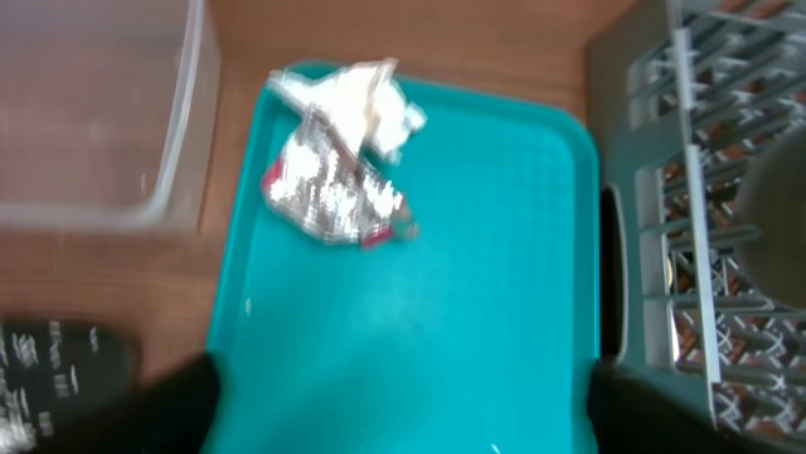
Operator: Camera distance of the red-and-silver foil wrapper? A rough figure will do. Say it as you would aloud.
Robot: twenty-nine centimetres
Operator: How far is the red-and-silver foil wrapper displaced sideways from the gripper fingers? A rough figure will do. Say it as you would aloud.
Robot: left by six centimetres
